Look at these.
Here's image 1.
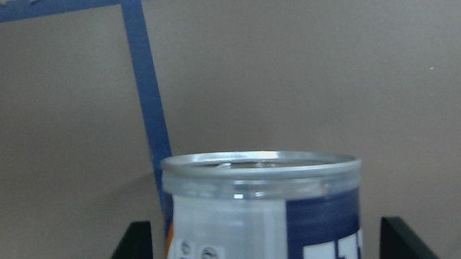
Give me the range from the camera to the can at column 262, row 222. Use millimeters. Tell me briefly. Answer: I'd say 138 millimeters.
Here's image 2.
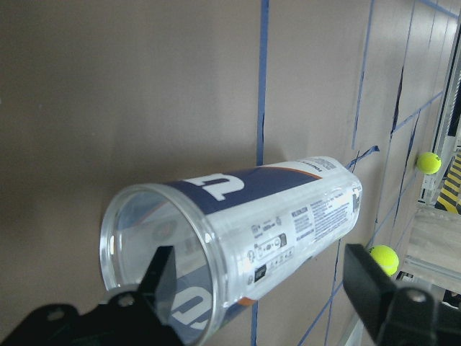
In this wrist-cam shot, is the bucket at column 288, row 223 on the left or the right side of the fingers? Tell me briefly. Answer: I'm going with right.
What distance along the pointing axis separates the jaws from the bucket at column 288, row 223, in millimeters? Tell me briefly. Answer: Roughly 22 millimeters.
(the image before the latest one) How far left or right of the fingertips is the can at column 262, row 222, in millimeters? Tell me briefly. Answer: Roughly 2 millimeters to the left for the can at column 262, row 222.
